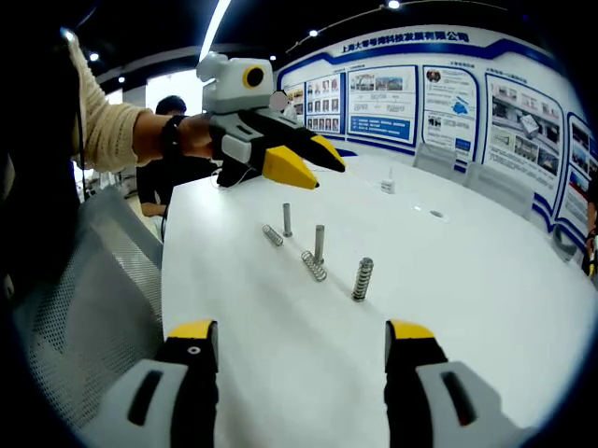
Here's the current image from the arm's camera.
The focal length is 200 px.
Between the loose spring at pixel (313, 266) and pixel (182, 334), what's the distance? 18.7 centimeters.
For my depth test, please say which of pixel (322, 88) and the loose spring at pixel (313, 266) is the farther object. Pixel (322, 88).
How far into the scene is pixel (436, 371), counting from the camera? 6.4 centimeters.
the depth at pixel (182, 334)? 10.7 centimeters.
Pixel (289, 369): less than 10 centimeters from camera? (Y/N) N.
Is pixel (350, 118) nearer the camera than pixel (436, 146) is? (Y/N) N.
